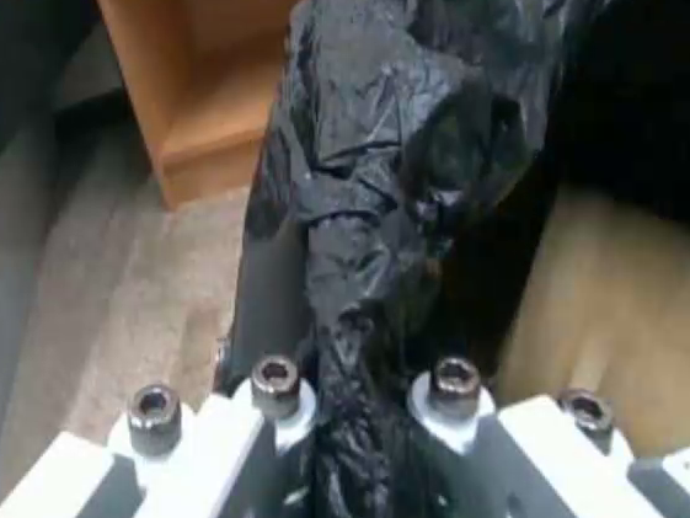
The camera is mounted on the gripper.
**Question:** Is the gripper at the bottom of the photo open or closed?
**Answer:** The gripper appears to be open, with a gap between its two sides.

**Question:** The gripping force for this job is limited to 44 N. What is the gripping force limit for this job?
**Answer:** The gripping force limit for this job is 44 N.

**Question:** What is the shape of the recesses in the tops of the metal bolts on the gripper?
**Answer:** The recesses in the bolt heads appear to be hexagonal.

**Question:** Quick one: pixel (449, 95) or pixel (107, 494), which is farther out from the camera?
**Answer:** pixel (449, 95)

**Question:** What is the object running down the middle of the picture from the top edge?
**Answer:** It is a crumpled, shiny black sheet that looks like a plastic bag.

